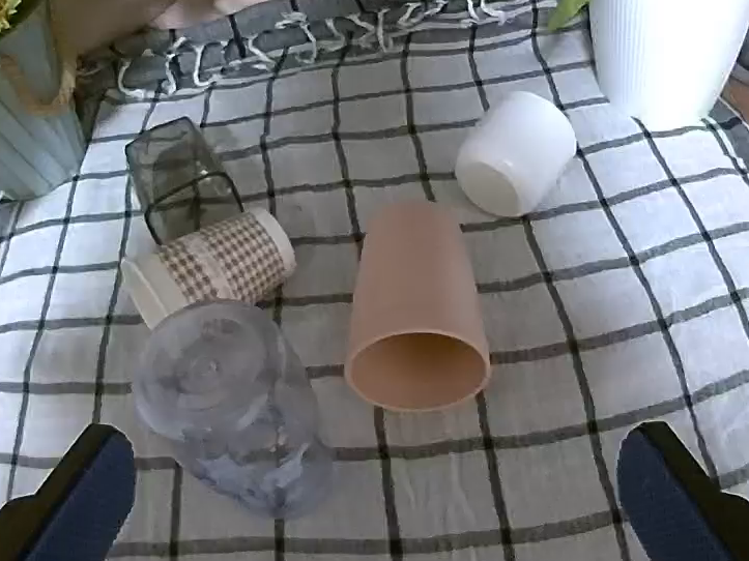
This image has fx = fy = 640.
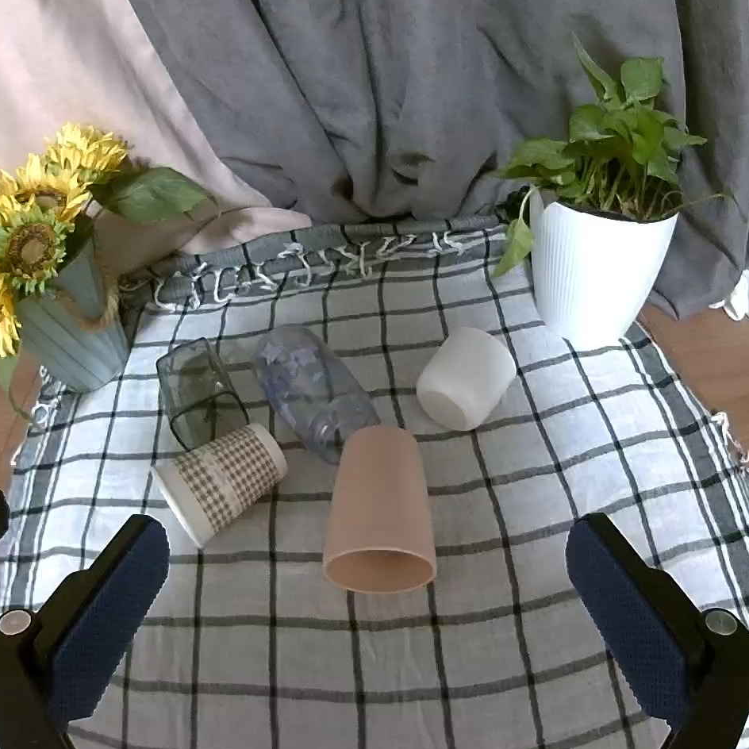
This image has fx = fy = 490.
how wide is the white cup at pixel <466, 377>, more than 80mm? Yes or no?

no

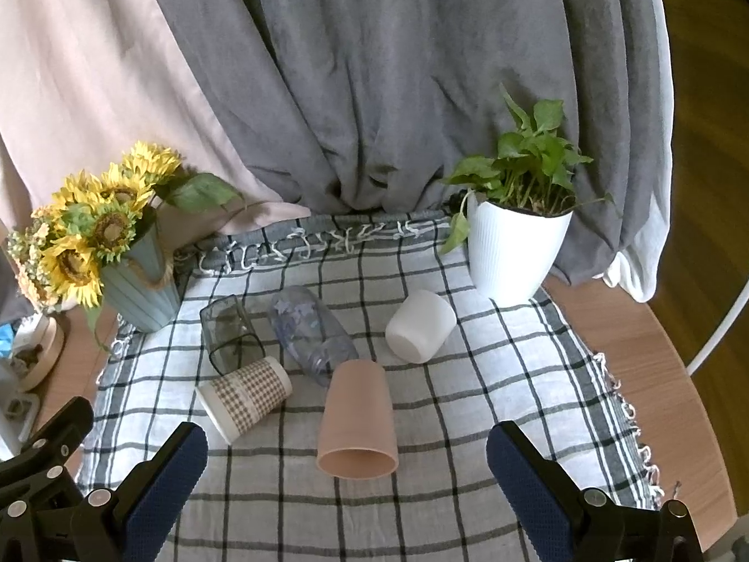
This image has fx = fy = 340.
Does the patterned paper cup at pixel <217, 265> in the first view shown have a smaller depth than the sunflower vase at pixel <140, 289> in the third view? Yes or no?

yes

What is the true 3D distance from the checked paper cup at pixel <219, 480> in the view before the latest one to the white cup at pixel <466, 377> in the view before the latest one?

about 201mm

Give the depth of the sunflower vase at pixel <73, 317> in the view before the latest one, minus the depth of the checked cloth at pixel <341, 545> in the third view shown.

146mm

